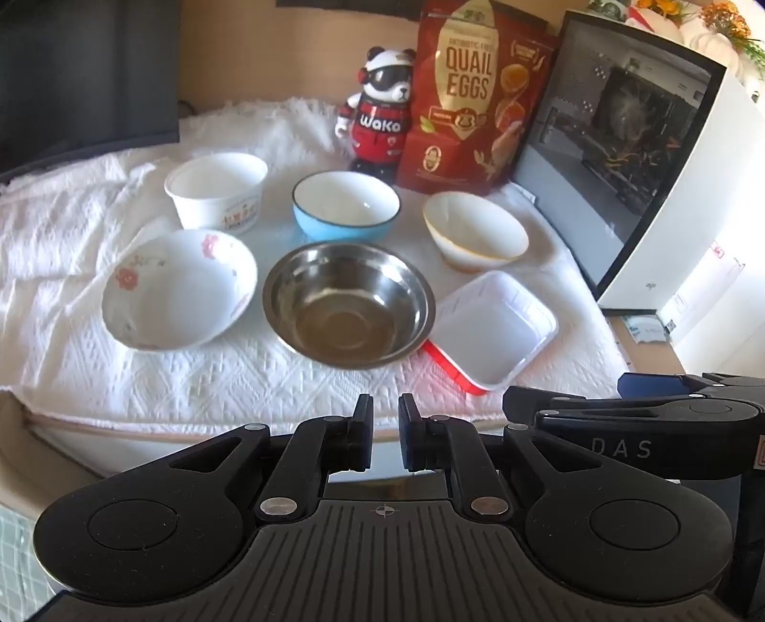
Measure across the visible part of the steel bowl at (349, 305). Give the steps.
Actual size ≈ 16.8 cm
Edge pixels: (263, 305), (434, 305)
Size in the image = 434 - 263 = 171 px
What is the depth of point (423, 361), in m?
0.380
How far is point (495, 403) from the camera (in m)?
0.360
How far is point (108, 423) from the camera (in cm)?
25.7
